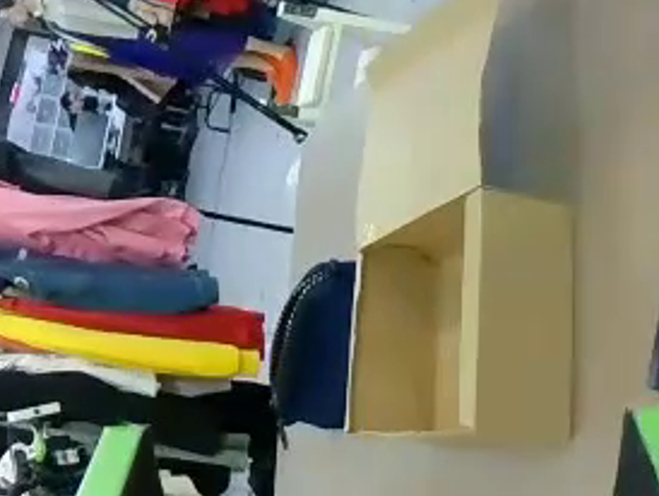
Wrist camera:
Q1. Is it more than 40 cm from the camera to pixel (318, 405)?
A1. yes

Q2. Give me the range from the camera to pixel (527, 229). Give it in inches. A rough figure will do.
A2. approximately 25 in

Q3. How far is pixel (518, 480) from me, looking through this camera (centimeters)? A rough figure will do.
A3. approximately 68 cm

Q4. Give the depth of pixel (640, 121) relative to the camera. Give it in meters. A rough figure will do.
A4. approximately 0.59 m

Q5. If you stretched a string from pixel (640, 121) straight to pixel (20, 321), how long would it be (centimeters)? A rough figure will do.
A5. approximately 183 cm

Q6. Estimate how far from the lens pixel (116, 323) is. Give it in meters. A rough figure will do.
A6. approximately 2.18 m

